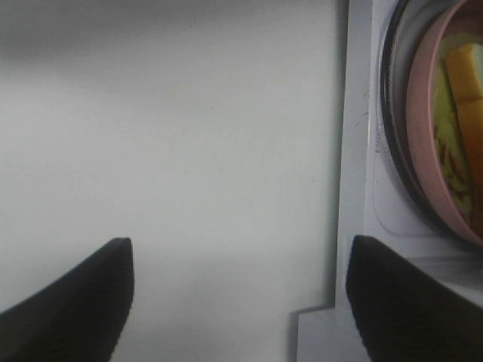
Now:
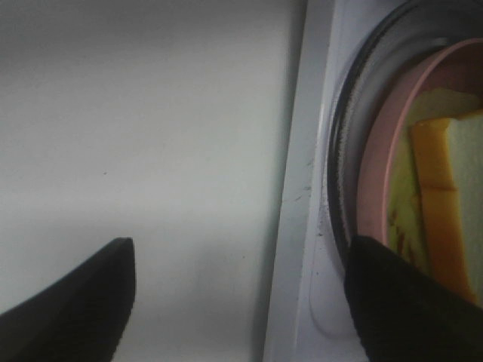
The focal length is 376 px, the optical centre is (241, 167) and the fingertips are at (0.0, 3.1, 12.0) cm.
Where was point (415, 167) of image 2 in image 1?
[450, 88]
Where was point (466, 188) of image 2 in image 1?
out of view
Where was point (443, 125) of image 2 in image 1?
[468, 48]
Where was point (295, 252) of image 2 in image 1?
[358, 166]
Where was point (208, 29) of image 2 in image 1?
out of view
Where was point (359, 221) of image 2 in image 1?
[409, 138]
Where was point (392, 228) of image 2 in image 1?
[436, 141]
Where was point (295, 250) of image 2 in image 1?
[358, 166]
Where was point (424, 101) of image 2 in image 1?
[451, 40]
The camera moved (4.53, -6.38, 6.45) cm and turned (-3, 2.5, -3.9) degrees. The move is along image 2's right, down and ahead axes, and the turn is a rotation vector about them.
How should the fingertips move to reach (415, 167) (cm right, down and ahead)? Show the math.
Same point in image 1: (450, 88)
Lens distortion: small
Corrected for the turn = (450, 88) rotated by (3, -2.5, 3.9) degrees = (437, 83)
Parallax in y = 83 - 167 = -84 px
Pixels from centre = 83 - 167 = -84 px
Depth = (focal length · move down - pixels from centre · move ahead) / parallax = (376 · (-6.38) - (-84) · 6.45) / (-84) = (-2398.88 - (-541.8)) / (-84) = -1857.08 / (-84) = 22.1 cm
Right of the camera ≈ 10.1 cm
Down from the camera ≈ -0.1 cm
From the fingertips = (right, down, depth) - fingertips = (10.1, -0.1, 22.1) - (0.0, 3.1, 12.0) = (10.1, -3.2, 10.1) cm
Would closing now pinch that exact spot? no
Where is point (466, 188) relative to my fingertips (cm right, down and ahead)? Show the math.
Same point in image 1: out of view, so can't triangulate
Estimated depth ≈ 20.9 cm
Right of the camera ≈ 12.3 cm
Down from the camera ≈ 1.2 cm
From the fingertips = (right, down, depth) - fingertips = (12.3, 1.2, 20.9) - (0.0, 3.1, 12.0) = (12.3, -1.9, 8.9) cm
Would closing now pinch that exact spot? no
